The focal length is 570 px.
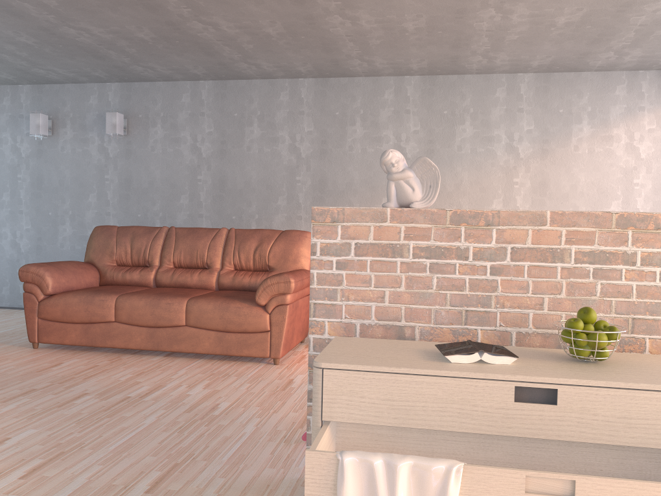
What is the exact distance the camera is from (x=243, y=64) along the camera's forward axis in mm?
5297

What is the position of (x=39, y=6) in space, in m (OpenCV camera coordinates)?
(-2.02, -1.67, 3.99)

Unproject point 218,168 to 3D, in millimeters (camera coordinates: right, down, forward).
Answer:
(-1160, -822, 5926)

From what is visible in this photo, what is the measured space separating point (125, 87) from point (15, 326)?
2.65 metres

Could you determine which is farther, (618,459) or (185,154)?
(185,154)

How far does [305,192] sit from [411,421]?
4377 mm

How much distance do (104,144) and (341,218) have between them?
4899 millimetres

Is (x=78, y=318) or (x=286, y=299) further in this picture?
(x=78, y=318)

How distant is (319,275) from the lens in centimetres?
204

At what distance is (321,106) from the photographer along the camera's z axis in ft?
18.8

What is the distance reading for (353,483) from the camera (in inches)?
52.8

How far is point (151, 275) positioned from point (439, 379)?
12.5ft

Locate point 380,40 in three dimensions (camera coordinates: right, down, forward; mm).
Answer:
(396, -1636, 4534)

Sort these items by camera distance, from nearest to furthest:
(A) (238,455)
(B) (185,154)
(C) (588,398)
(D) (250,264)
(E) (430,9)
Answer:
(C) (588,398) → (A) (238,455) → (E) (430,9) → (D) (250,264) → (B) (185,154)

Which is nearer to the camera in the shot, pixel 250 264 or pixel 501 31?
pixel 501 31

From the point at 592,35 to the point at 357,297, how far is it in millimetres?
3450

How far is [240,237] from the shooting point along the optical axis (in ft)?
16.1

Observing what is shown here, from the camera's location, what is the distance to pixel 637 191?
17.1 ft

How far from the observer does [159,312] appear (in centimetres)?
419

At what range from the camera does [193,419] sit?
9.54 feet

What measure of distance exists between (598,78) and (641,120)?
1.78ft

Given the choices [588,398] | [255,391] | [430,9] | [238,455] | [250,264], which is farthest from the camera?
[250,264]

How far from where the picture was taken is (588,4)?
12.2 feet
